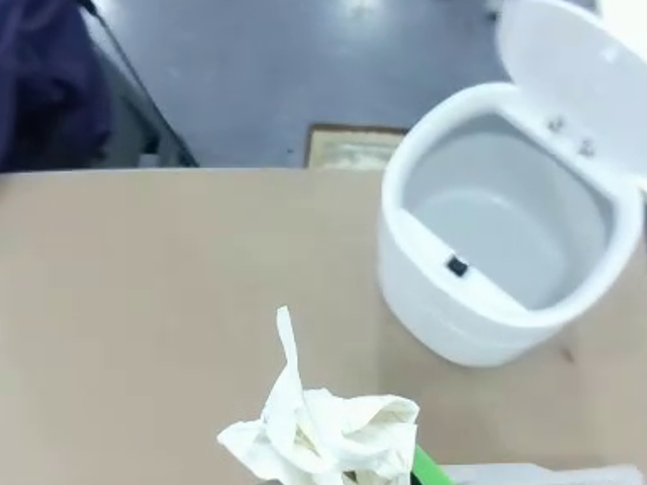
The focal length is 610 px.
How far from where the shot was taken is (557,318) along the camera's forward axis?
0.928 feet

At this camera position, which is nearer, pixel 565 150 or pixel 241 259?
pixel 565 150

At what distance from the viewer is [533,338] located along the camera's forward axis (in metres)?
0.308

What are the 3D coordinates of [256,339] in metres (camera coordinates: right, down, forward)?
(-0.048, 0.068, 0.425)

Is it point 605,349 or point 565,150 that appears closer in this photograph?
point 565,150

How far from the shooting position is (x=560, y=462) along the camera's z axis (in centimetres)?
38.0

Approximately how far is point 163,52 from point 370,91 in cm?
58.9

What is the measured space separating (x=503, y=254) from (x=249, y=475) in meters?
0.241

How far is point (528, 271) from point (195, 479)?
0.280 m

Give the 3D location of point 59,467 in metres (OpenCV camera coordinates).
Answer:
(-0.198, 0.162, 0.402)

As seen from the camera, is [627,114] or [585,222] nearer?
[627,114]

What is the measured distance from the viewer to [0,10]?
43.2 cm

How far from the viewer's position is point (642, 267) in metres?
0.421

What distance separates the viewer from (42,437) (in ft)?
1.345

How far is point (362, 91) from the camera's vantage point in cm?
152.3

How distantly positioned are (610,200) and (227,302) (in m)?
0.267

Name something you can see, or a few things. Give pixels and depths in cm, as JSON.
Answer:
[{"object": "open white bin", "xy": [503, 245], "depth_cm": 43.7}]

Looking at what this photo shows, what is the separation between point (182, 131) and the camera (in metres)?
1.516
